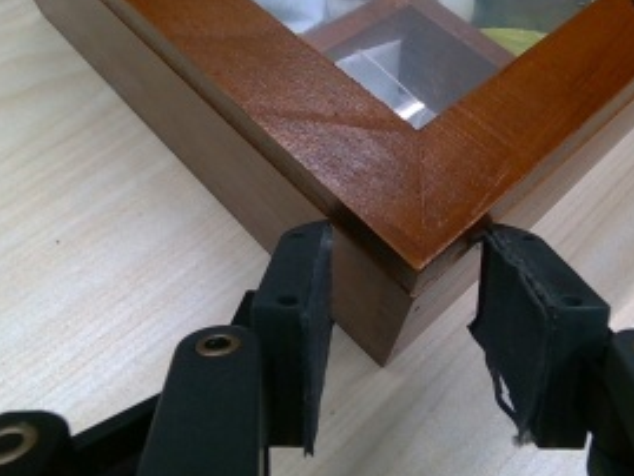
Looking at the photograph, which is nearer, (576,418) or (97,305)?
(576,418)

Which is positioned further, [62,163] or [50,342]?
[62,163]

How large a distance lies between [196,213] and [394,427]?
0.290ft

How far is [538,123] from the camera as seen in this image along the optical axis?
94 mm

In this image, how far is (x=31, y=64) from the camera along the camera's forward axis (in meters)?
0.199

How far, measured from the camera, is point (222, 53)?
10.2 centimetres

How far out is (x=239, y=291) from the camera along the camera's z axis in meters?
0.153

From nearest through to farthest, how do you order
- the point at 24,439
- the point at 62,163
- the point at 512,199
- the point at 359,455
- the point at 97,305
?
the point at 24,439
the point at 512,199
the point at 359,455
the point at 97,305
the point at 62,163

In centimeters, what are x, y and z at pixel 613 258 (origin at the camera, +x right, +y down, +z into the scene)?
(9.7, 0.7, 15.7)

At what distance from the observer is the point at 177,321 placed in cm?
14.8

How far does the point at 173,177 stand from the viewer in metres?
0.173

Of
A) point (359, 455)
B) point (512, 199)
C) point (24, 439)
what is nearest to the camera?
point (24, 439)

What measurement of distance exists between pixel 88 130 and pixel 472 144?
0.463 ft

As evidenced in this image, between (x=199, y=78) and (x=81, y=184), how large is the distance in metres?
0.087

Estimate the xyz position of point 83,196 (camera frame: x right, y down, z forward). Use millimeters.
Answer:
(-73, -13, 169)

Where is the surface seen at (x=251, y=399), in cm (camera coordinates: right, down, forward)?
(-0.8, 1.9, 6.0)

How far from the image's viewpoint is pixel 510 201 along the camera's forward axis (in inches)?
3.72

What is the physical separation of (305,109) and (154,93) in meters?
0.072

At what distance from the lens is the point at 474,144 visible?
92 millimetres

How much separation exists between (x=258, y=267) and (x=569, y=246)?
10.0cm

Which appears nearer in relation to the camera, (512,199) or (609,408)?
(609,408)

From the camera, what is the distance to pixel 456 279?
11.2cm

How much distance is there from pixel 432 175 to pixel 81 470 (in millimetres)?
67
